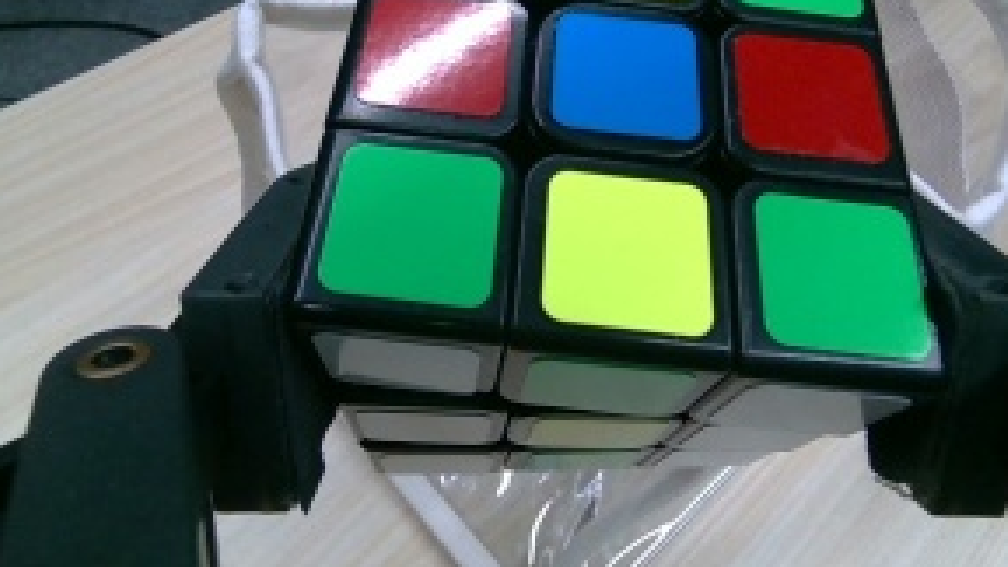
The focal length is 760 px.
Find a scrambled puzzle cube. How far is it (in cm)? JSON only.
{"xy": [610, 285], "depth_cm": 6.7}
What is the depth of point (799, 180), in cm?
7.3
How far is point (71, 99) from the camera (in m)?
0.409
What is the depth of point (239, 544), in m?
0.281
